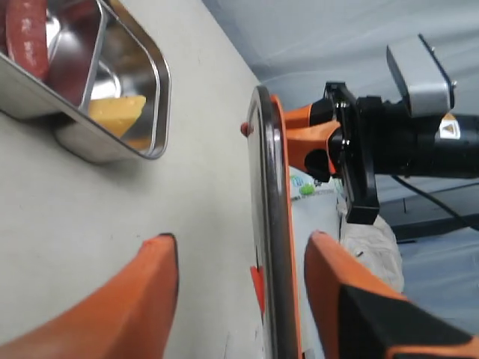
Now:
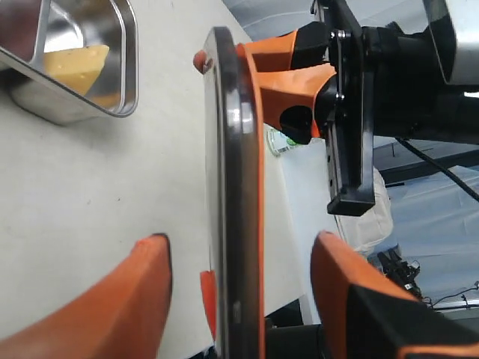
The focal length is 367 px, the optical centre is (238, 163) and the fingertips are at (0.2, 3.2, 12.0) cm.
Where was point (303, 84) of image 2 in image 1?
[318, 133]
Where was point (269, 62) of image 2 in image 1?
[294, 123]
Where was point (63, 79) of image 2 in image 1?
[104, 123]
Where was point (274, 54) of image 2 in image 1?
[296, 119]
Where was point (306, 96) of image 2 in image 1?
[321, 141]
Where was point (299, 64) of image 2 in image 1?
[314, 122]
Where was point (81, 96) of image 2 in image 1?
[118, 139]
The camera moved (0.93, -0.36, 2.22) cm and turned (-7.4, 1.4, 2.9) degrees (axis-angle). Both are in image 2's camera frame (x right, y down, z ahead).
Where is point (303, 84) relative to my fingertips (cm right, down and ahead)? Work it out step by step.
Same point in image 1: (318, 133)
Lens distortion: small
Without the rotation = (318, 133) rotated by (7.4, -1.4, -2.9) degrees = (307, 81)
Parallax in x = 307 − 303 = 4 px, too small to triangulate
Estimated depth ≈ 21.7 cm
Right of the camera = (x − centre x) × depth ÷ focal length = (303 − 238) × 21.7 ÷ 367 = 3.8 cm
Down from the camera = (y − centre y) × depth ÷ focal length = (84 − 163) × 21.7 ÷ 367 = -4.7 cm
Offset = (right, down, depth) − fingertips = (3.8, -4.7, 21.7) − (0.2, 3.2, 12.0) = (3.6, -7.9, 9.7) cm
Between the fingers? no
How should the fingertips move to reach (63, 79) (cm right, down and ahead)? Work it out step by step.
Same point in image 1: (104, 123)
Lens distortion: small, but the point shifts too little to triangulate reliably
Estimated depth ≈ 29.7 cm
Right of the camera ≈ -13.9 cm
Down from the camera ≈ -6.7 cm
Offset = (right, down, depth) − fingertips = (-13.9, -6.7, 29.7) − (0.2, 3.2, 12.0) = (-14.1, -9.9, 17.7) cm
Between the fingers? no
